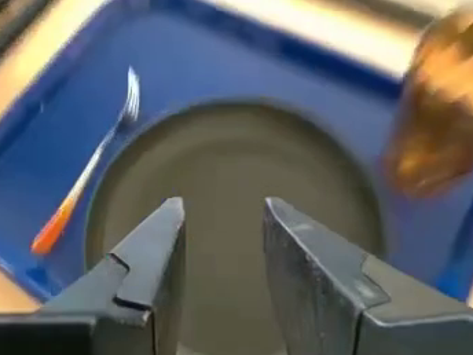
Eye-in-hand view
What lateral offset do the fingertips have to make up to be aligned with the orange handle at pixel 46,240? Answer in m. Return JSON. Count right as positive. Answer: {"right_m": -0.155}
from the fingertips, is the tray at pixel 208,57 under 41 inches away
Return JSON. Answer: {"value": true}
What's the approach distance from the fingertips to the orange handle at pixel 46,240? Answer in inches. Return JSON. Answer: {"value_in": 11.1}
